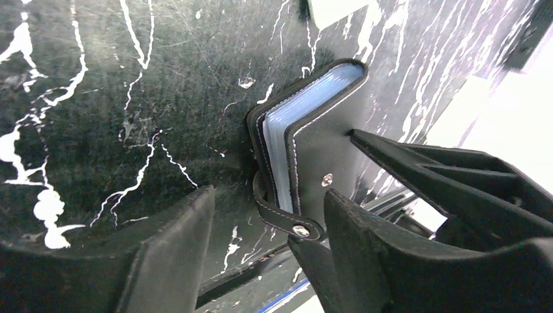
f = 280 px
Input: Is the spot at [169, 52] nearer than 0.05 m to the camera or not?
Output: Nope
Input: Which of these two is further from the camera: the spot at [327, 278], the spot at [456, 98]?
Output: spot at [456, 98]
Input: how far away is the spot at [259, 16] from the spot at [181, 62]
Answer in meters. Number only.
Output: 0.039
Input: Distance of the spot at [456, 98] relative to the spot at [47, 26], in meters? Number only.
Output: 0.430
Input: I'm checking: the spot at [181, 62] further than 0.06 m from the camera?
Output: Yep
